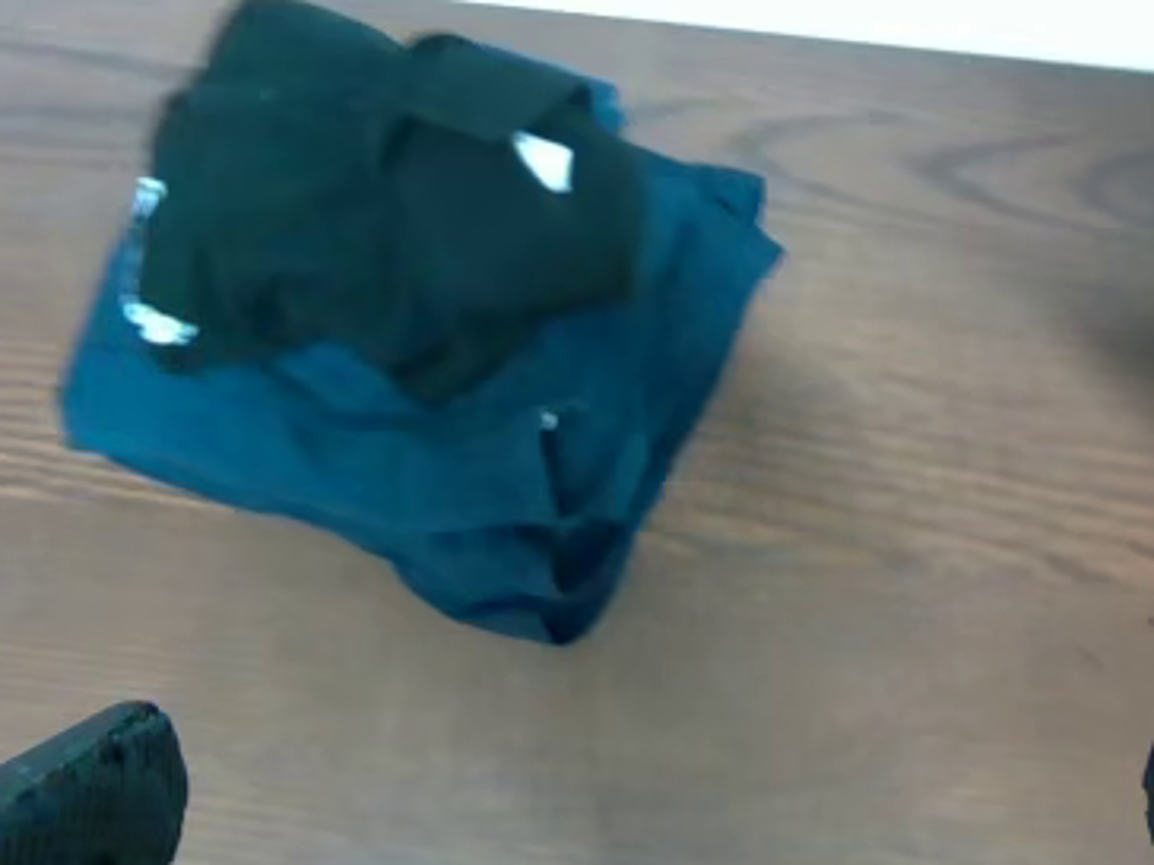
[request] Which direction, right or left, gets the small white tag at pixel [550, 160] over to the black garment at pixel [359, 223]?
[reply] Left
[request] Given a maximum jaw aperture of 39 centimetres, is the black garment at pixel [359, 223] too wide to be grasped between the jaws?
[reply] No
